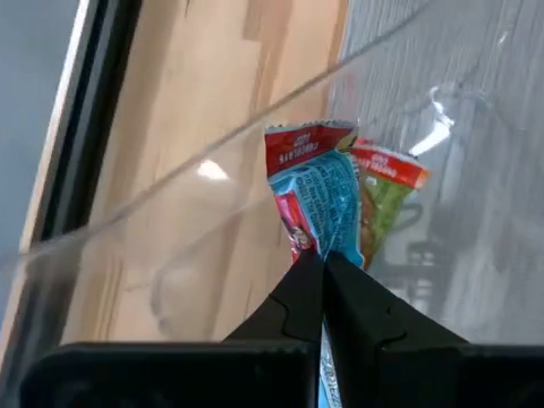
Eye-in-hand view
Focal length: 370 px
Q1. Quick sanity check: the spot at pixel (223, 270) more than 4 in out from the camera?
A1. yes

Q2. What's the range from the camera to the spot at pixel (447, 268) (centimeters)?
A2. 19.3 cm

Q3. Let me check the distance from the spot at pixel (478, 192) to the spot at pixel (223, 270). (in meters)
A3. 0.150 m

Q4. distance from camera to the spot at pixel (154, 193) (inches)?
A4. 9.0 in

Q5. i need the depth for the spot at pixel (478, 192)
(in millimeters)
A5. 192 mm

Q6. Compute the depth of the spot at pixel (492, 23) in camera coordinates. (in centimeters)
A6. 19.5 cm

